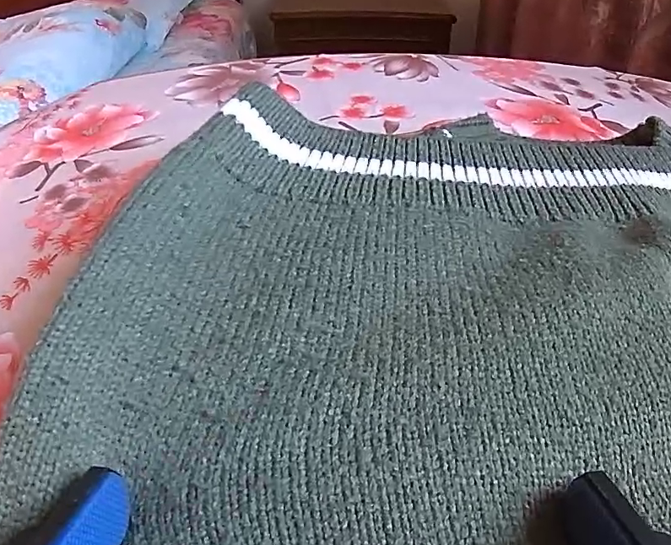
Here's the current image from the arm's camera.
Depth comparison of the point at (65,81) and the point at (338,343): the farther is the point at (65,81).
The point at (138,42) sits 95 centimeters from the camera.
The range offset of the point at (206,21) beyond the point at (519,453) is 103 centimeters.
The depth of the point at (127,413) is 12 centimeters.
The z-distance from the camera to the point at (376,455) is 11 centimeters.
